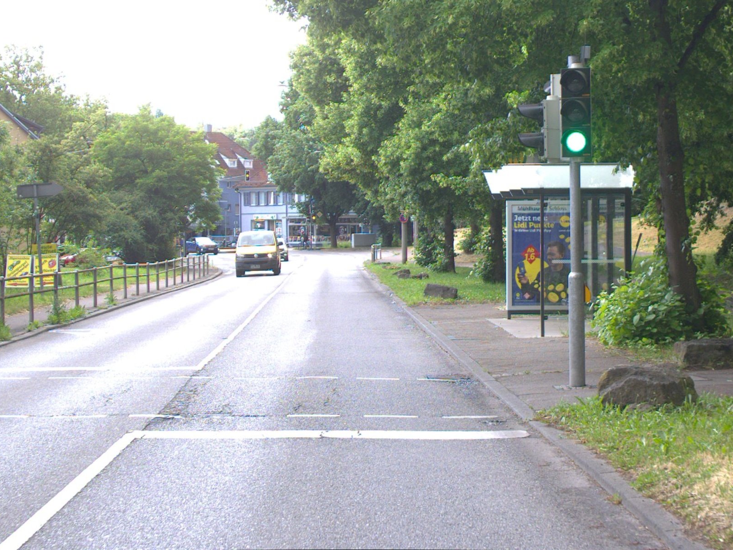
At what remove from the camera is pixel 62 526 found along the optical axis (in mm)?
8806

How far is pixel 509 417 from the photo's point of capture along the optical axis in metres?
14.5

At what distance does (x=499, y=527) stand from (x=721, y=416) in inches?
187

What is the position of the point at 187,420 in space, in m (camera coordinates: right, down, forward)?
(-1.62, 1.31, 14.22)

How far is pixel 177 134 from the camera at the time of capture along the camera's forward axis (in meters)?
76.0

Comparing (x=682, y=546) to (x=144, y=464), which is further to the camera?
(x=144, y=464)

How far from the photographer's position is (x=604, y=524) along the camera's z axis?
878 centimetres

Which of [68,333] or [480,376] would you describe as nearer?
[480,376]

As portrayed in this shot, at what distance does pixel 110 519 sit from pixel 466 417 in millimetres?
6013

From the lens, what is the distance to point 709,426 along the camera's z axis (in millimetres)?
11954

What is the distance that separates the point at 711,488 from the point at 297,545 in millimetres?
2386

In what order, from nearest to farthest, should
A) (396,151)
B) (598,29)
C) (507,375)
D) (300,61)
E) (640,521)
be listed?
(640,521)
(507,375)
(598,29)
(396,151)
(300,61)

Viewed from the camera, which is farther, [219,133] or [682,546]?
[219,133]

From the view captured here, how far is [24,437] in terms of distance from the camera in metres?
13.1

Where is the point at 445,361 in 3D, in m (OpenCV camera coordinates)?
(1.10, 1.19, 21.86)

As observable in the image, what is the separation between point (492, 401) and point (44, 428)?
4.70 m

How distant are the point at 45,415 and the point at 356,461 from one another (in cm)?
430

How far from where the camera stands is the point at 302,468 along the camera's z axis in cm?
1110

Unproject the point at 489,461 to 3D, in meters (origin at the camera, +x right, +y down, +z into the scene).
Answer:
(0.89, 1.35, 11.42)

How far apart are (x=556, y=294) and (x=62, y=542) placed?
55.5 feet

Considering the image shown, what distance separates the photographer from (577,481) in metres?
10.4

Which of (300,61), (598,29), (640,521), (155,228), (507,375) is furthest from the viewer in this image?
(155,228)

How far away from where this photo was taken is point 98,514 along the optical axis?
915 centimetres
